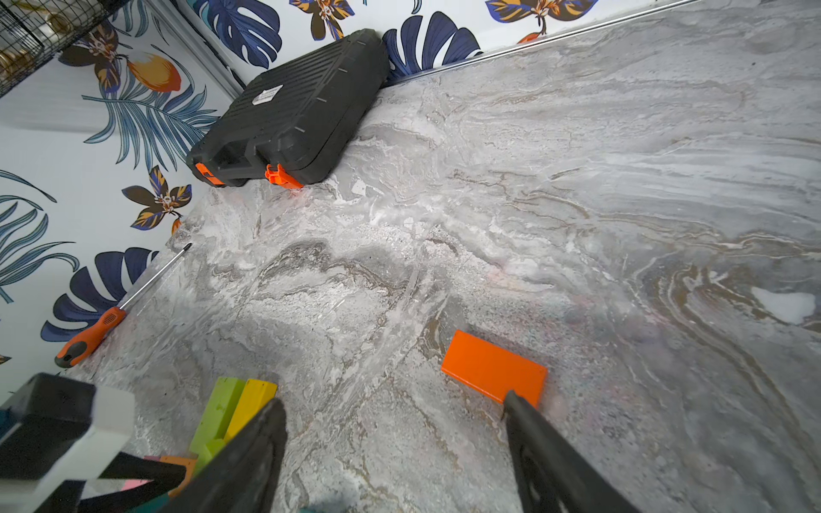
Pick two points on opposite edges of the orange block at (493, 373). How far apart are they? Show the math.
Physical size: about 2.8 cm
Edge pixels: (485, 394), (504, 350)
Size in pixels = sqrt((504 - 485)^2 + (394 - 350)^2) = 48 px
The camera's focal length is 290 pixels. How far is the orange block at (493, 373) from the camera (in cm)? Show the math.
Depth = focal length * physical size / size in pixels = 290 * 2.8 / 48 = 16.9 cm
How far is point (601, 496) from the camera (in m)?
0.06
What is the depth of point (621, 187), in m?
0.22
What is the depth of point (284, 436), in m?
0.09
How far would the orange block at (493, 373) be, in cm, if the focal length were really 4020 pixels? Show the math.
Depth = focal length * physical size / size in pixels = 4020 * 2.8 / 48 = 234.5 cm
